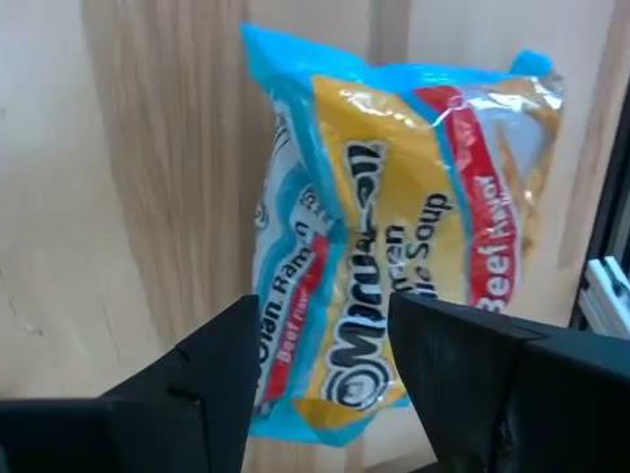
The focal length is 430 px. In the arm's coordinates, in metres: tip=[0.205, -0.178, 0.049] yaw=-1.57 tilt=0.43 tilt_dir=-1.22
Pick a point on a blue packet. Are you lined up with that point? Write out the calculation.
Blue packet: pixel (386, 263)
Going straight down, the gripper lands at: (305, 301)
Offset right in the image: about 0.025 m
Offset up in the image: about 0.009 m
Image right, in the arm's axes = (cos(yaw), sin(yaw)) = (cos(-1.57), sin(-1.57)) = (0.001, -1.000)
Image up, in the arm's axes = (-sin(yaw), cos(yaw)) = (1.000, 0.001)
Move = offset right * image right + offset up * image up = 0.025 * (0.001, -1.000) + 0.009 * (1.000, 0.001) = (0.009, -0.025) m
Goal = tip + move = (0.205, -0.178) + (0.009, -0.025) = (0.214, -0.203) m
Distance to move = sqrt(0.009^2 + (-0.025)^2) = 0.027 m
Lined up (within 0.02 m)? 0.027 >= 0.02, so no
